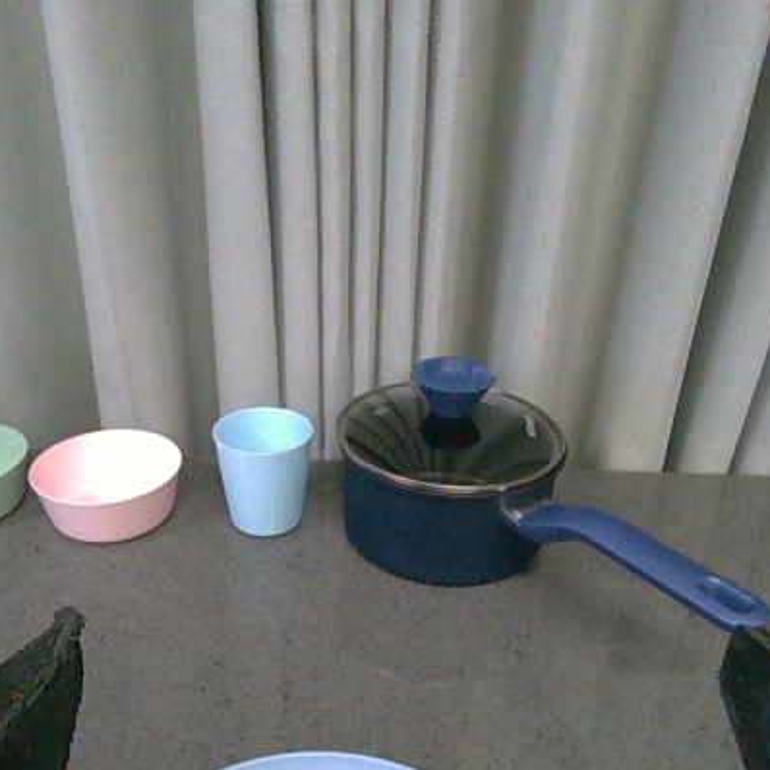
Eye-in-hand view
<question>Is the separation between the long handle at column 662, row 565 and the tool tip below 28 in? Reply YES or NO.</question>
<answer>YES.</answer>
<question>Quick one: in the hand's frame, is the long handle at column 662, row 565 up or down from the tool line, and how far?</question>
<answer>Down by 7.0 in.</answer>
